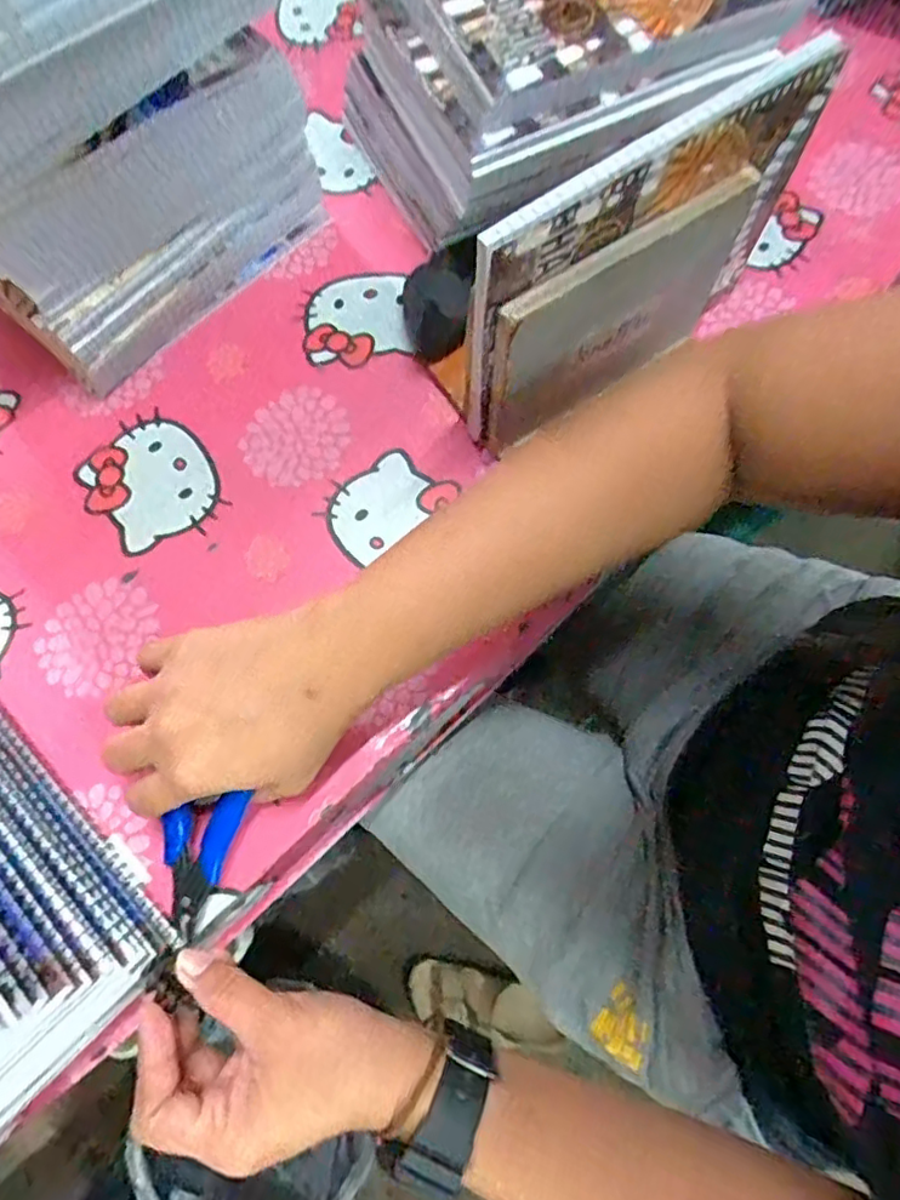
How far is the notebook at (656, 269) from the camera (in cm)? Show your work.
Edge pixels: (834, 33), (480, 442)
Actual size ≈ 27.9 cm
Size in the image = √((834 − 480)² + (442 − 33)²) = 541 px
Focal length ≈ 690 px
Distance = focal length × actual size / size in the image = 690 × 27.9 / 541 = 35.6 cm
